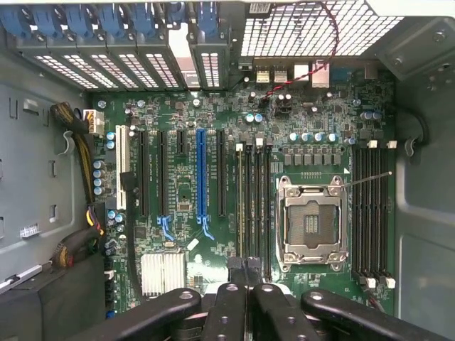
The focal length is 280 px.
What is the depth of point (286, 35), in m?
0.22
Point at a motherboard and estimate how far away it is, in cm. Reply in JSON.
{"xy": [245, 173], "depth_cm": 29.5}
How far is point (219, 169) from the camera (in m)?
0.29
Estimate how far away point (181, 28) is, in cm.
18.8
